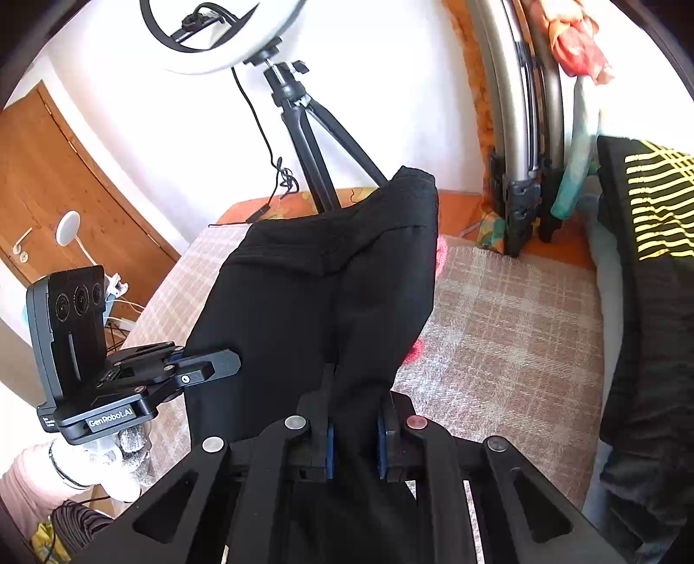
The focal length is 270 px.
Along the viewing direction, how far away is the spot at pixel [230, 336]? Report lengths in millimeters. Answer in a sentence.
I'd say 174 mm.
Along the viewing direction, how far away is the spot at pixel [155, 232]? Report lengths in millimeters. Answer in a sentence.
I'd say 1329 mm.
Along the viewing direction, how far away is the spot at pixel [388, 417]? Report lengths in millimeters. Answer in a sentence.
I'd say 90 mm.
